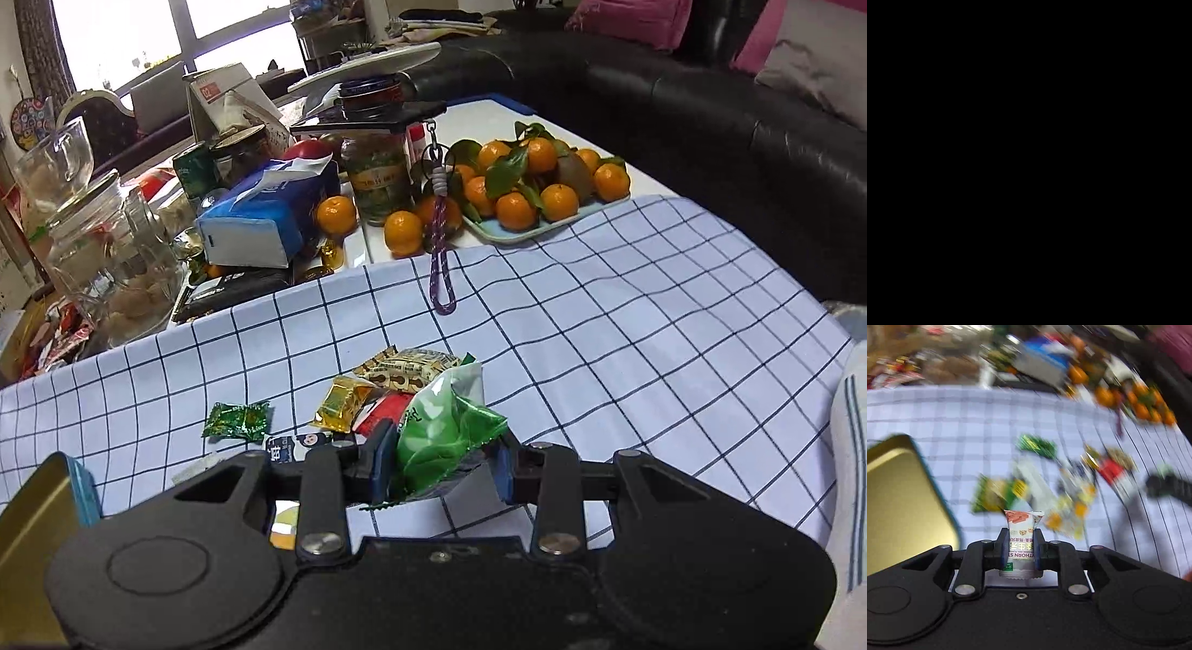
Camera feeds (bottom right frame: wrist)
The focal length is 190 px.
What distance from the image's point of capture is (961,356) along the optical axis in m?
0.31

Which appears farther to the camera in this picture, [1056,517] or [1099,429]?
[1099,429]

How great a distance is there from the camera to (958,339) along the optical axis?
1.032 feet

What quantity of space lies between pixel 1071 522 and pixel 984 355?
405 mm

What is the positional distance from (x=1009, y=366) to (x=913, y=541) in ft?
1.19

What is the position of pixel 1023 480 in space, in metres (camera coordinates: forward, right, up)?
(0.230, -0.007, 0.008)

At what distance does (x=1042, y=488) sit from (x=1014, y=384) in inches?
8.71

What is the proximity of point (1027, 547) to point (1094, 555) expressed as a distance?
2.23 inches

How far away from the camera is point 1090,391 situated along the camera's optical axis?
401mm

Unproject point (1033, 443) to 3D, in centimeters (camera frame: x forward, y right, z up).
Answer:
(27.9, 0.6, 6.5)

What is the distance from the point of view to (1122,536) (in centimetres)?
23.9

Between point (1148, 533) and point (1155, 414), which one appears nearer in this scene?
point (1148, 533)

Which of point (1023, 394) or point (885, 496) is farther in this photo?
point (1023, 394)

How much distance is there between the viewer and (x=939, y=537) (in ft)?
0.65

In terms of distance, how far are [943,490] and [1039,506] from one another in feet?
0.40

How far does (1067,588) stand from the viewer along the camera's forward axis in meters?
0.06

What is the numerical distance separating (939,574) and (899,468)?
0.23 metres

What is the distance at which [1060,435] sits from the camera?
0.31m

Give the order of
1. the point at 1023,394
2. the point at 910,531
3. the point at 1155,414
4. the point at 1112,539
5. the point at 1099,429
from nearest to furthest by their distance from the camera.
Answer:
1. the point at 910,531
2. the point at 1112,539
3. the point at 1023,394
4. the point at 1099,429
5. the point at 1155,414

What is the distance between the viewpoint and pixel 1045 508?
227mm

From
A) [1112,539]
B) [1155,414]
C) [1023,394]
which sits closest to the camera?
[1112,539]

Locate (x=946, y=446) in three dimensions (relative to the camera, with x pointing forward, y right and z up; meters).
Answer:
(0.261, -0.122, 0.060)

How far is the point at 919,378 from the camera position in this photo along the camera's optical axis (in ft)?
0.95
